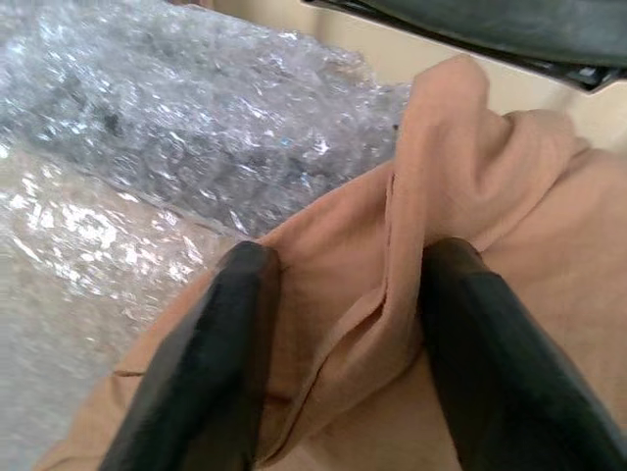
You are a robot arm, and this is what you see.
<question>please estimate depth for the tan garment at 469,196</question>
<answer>The depth is 4 inches.</answer>
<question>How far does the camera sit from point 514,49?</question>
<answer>Somewhere near 15 inches.</answer>
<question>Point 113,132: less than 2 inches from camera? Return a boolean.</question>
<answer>false</answer>
